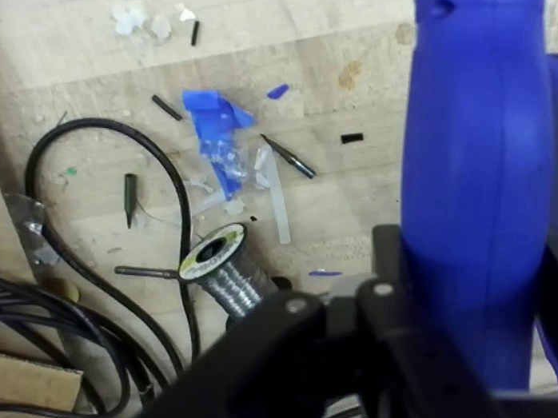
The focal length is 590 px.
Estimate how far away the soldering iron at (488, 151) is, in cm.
14.4
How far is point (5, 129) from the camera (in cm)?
36.7
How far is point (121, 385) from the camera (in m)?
0.419
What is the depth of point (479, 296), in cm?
14.4
